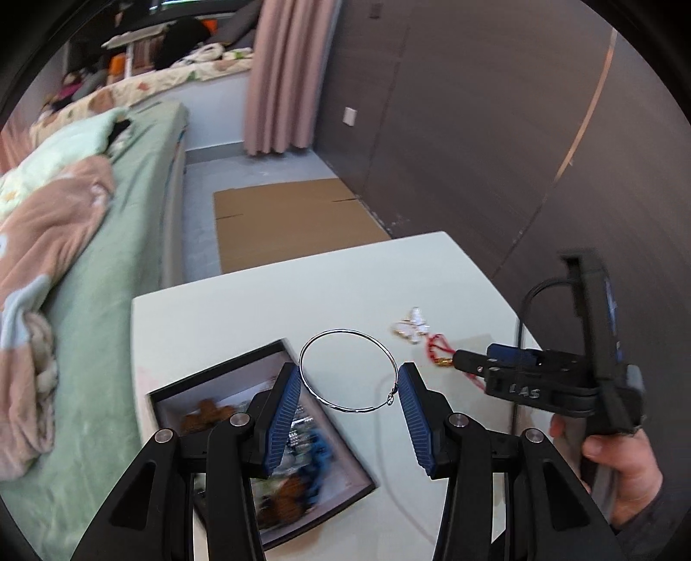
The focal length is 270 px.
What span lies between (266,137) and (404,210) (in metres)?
0.932

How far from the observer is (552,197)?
18.11 inches

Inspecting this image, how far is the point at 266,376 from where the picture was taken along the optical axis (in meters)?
0.199

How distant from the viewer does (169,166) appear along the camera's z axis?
0.617m

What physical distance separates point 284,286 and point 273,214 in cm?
89.5

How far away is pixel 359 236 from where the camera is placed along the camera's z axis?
41.62 inches

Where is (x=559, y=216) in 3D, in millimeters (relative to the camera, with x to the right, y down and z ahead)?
(502, -196, 457)

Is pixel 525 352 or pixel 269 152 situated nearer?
pixel 525 352

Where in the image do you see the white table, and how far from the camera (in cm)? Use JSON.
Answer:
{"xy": [242, 315], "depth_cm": 24.2}

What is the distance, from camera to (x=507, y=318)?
0.304 m

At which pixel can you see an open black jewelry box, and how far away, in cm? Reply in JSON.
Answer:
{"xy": [225, 376], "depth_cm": 16.1}

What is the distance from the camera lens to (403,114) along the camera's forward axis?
31.57 inches

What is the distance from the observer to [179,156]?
851mm

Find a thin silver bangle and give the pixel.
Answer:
[348,371]

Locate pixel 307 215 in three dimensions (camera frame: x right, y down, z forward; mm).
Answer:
(-169, -360, 1090)

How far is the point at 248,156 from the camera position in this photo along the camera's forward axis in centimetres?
139.6

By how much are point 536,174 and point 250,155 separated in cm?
152.9

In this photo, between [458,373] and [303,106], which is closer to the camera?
[458,373]

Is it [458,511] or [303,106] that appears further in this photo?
[303,106]

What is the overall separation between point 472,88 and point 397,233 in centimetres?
64.8
